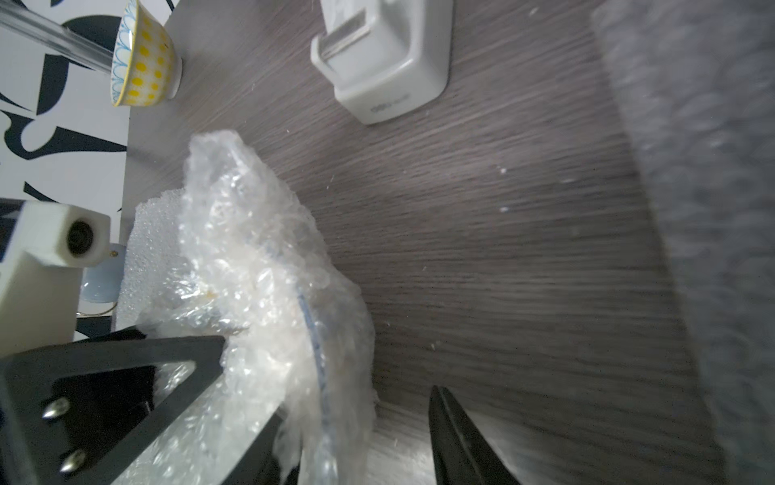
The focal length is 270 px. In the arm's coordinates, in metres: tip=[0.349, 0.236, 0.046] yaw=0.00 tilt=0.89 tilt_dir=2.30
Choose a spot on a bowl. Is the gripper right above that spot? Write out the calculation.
Bowl: at (146, 71)
Spot straight below the gripper: (422, 378)
Gap right in the picture ≈ -0.325 m
Gap up in the picture ≈ 0.269 m
Picture right, in the arm's axes = (cos(yaw), sin(yaw)) = (cos(0.00), sin(0.00)) = (1.000, 0.000)
Picture up, in the arm's axes = (-sin(yaw), cos(yaw)) = (0.000, 1.000)
Move = gap right × picture right + gap up × picture up = -0.325 × (1.000, 0.000) + 0.269 × (0.000, 1.000) = (-0.325, 0.269) m
New position = tip + move = (0.349, 0.236) + (-0.325, 0.269) = (0.024, 0.505) m
Length of the move = √((-0.325)² + 0.269²) = 0.422 m
Lined up (within 0.02 m)? 0.422 ≥ 0.02, so no
